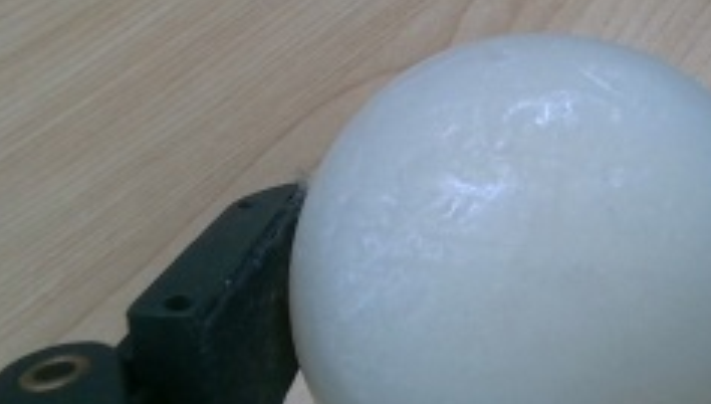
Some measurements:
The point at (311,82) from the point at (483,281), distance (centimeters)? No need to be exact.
13 centimeters
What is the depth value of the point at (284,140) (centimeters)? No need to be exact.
18 centimeters
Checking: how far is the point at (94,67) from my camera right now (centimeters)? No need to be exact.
20 centimeters
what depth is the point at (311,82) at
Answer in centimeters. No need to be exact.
19 centimeters
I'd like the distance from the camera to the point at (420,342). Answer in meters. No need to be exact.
0.07 meters
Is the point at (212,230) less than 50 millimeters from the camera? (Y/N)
N
